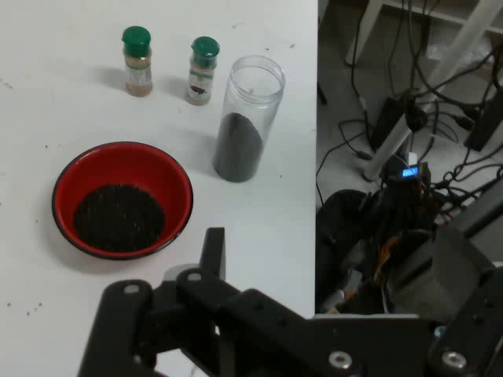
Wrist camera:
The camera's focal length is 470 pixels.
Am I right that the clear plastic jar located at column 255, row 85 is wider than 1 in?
yes
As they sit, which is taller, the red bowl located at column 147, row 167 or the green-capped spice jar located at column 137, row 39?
the green-capped spice jar
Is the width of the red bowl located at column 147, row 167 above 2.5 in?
yes
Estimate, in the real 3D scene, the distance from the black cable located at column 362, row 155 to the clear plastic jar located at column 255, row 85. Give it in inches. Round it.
around 37 in
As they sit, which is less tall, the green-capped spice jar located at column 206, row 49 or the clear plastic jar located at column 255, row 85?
the green-capped spice jar
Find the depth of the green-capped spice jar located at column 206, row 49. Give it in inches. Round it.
around 25 in
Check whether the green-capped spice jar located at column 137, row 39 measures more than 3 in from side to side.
no
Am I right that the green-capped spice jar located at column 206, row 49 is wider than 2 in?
no
